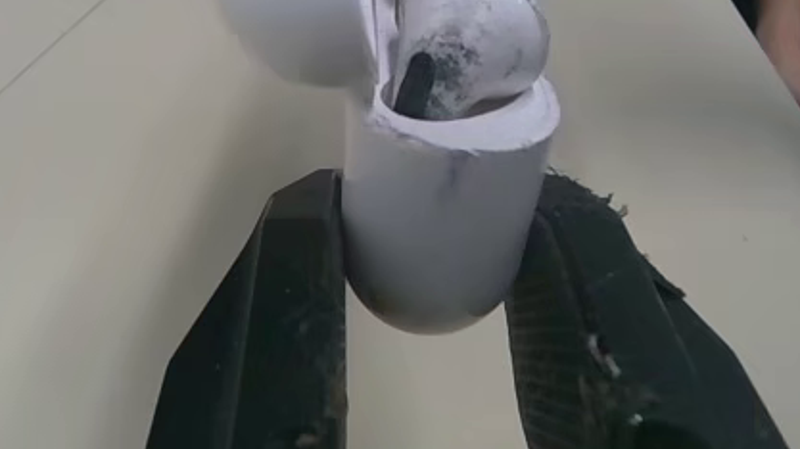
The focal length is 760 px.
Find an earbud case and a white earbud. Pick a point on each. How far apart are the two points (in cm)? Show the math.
Earbud case: at (440, 192), depth ≈ 6.8 cm
White earbud: at (472, 29), depth ≈ 7.1 cm
Offset in the image plane ≈ 1.5 cm
Depth offset = 7.1 - 6.8 = 0.3 cm
Straight-line distance = sqrt(offset in the image plane^2 + depth offset^2) = sqrt(1.5^2 + 0.3^2) = 1.5 cm
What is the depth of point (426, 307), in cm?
7.8
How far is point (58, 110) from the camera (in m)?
0.360
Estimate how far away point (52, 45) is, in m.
0.421
